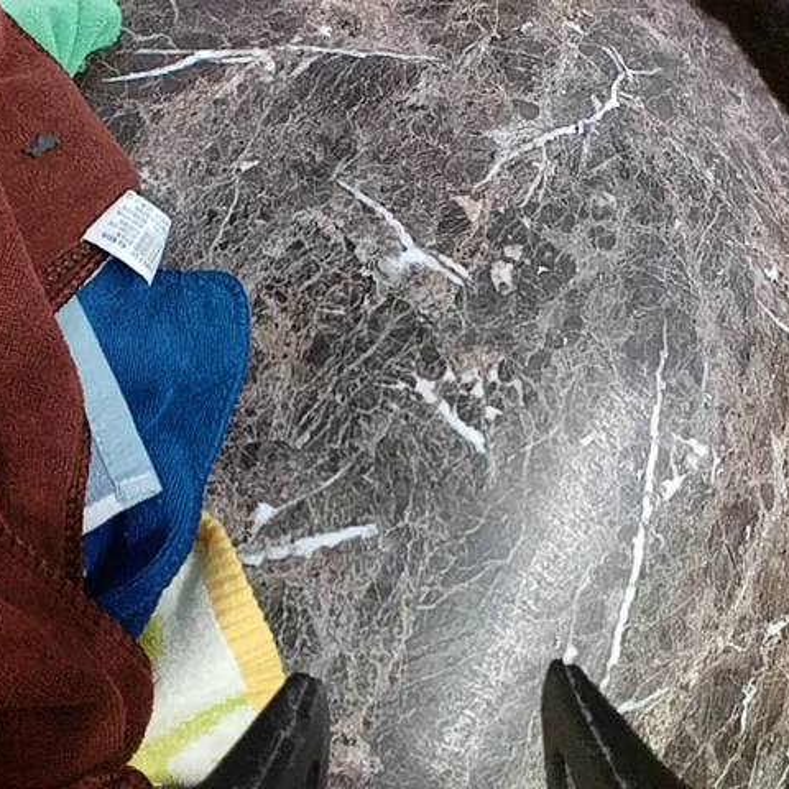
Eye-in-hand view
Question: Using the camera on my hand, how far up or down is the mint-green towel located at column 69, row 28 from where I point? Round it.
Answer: up: 16 centimetres

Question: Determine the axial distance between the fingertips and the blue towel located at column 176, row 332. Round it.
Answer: 12 centimetres

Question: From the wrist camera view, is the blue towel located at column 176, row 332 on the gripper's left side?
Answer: yes

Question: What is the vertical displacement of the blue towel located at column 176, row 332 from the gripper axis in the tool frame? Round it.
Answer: up: 3 centimetres

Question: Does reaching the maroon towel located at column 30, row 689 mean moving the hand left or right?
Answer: left

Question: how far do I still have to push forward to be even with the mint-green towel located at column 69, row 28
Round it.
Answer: 16 centimetres

